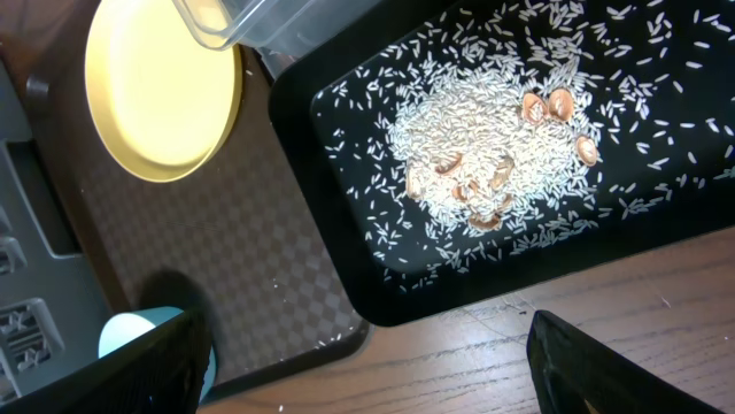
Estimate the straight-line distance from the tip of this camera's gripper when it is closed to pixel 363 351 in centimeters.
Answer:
22.4

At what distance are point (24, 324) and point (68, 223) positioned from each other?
0.117 metres

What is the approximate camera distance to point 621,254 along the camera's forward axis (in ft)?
0.673

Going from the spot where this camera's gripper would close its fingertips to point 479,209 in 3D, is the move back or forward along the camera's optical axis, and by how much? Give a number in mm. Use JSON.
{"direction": "forward", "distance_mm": 155}

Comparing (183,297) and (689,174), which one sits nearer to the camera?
(689,174)

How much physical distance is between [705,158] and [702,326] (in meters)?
0.096

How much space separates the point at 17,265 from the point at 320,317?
0.324 m

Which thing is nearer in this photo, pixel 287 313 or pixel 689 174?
pixel 689 174

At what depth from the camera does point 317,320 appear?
0.314 meters

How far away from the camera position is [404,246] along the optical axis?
0.275 metres

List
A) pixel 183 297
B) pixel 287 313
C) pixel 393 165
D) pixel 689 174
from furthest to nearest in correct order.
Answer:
pixel 183 297 → pixel 287 313 → pixel 393 165 → pixel 689 174

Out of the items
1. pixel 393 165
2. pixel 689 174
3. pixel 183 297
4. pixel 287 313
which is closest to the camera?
pixel 689 174

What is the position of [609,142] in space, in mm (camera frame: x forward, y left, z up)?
(216, -143, 37)

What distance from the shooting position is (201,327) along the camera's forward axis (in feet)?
0.292

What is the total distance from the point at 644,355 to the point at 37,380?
49.9 centimetres

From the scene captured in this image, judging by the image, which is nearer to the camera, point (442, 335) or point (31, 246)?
point (442, 335)

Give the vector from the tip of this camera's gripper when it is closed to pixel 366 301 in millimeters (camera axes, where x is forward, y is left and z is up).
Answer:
(168, -2, -33)

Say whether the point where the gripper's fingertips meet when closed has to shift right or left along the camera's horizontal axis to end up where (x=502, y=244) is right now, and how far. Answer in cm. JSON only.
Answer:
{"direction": "right", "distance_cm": 9.2}

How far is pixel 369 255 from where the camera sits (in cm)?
28.7

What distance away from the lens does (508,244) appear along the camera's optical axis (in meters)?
0.246

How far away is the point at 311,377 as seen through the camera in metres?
0.328

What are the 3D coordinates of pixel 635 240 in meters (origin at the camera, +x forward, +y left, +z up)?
(0.208, -0.153, -0.020)

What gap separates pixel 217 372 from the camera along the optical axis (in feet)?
1.210

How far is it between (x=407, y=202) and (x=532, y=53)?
0.123 m

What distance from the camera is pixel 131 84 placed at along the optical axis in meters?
0.360

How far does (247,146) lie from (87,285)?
27.1 centimetres

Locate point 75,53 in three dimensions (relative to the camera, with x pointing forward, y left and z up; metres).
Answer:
(0.388, 0.304, 0.159)
